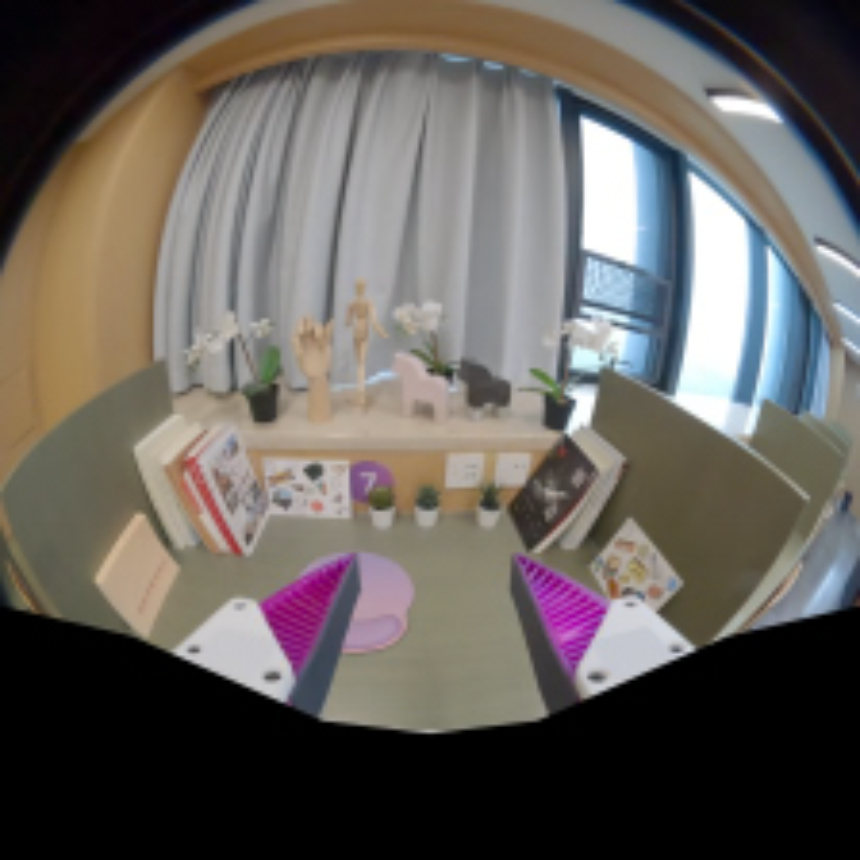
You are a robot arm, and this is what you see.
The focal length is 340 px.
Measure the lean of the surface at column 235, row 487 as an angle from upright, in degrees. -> About 13°
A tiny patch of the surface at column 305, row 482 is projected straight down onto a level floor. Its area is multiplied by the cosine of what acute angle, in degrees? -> About 81°
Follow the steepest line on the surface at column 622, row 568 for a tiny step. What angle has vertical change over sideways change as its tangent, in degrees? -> About 68°
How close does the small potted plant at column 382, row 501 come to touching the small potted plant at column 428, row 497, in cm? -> About 5 cm
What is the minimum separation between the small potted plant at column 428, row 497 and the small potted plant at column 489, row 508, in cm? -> About 9 cm
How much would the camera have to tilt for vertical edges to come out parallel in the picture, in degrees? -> About 24°
